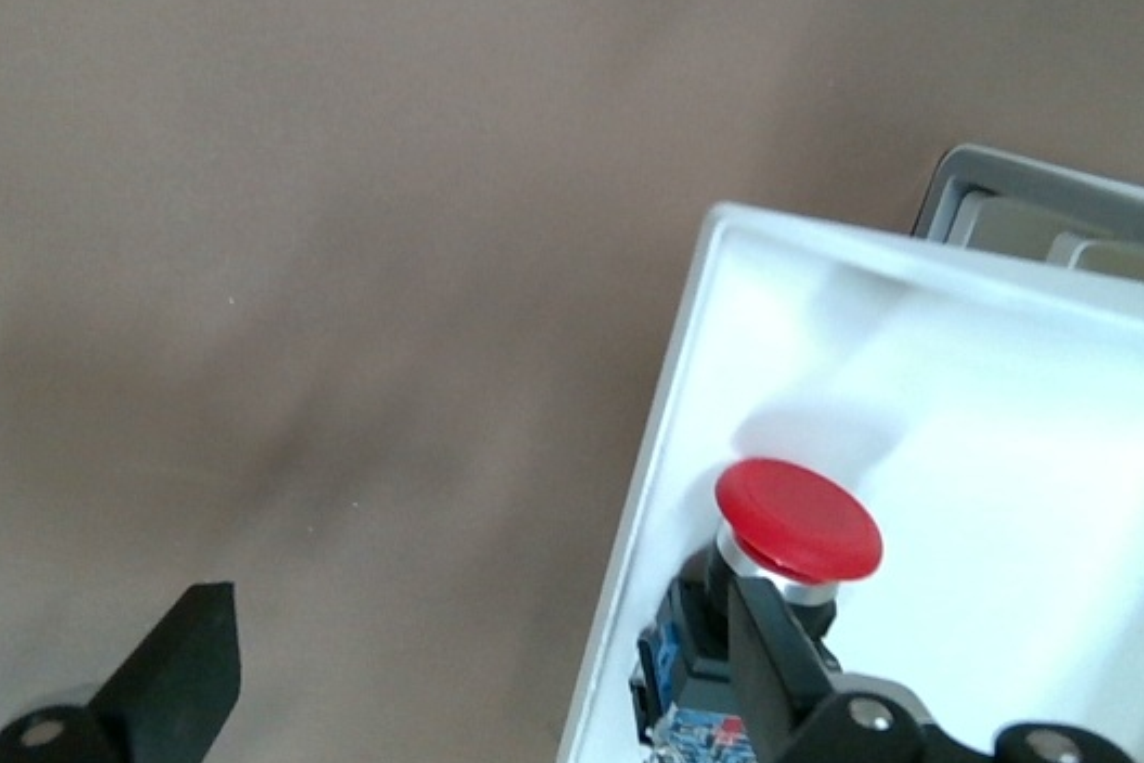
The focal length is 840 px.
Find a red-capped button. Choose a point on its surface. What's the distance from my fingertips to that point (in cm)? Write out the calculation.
Where the fingertips would meet: pixel (482, 595), depth ≈ 16.4 cm
Red-capped button: pixel (796, 519), depth ≈ 18.2 cm
Ahead = object depth - fingertip depth = 18.2 - 16.4 = 1.8 cm
Right of the fingertips ≈ 6.7 cm
Down from the fingertips ≈ -1.0 cm
Distance = √(ahead² + right² + down²) = √(1.8² + 6.7² + (-1.0)²) = 7.0 cm
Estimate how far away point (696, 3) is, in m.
0.310
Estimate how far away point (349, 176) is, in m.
0.331
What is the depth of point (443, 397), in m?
0.366
